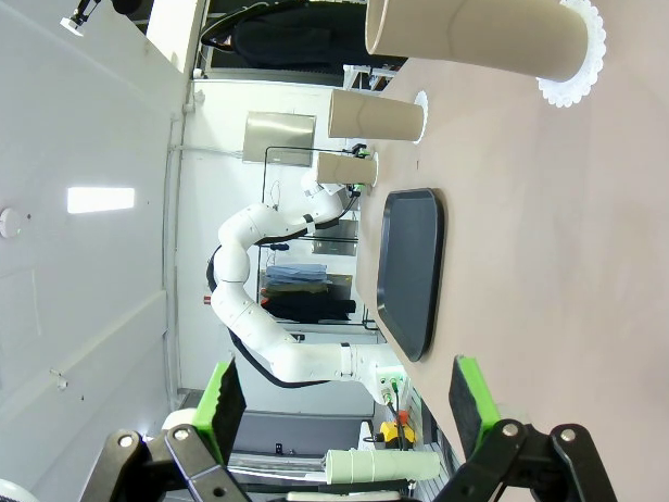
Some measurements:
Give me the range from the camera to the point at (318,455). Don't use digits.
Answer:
four hundred eighty-eight centimetres
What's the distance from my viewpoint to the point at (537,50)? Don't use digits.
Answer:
twenty-three centimetres
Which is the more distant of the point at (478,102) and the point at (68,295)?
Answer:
the point at (68,295)
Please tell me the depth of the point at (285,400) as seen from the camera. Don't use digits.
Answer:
four hundred forty-six centimetres
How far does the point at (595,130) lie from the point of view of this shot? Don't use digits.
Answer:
twenty-three centimetres
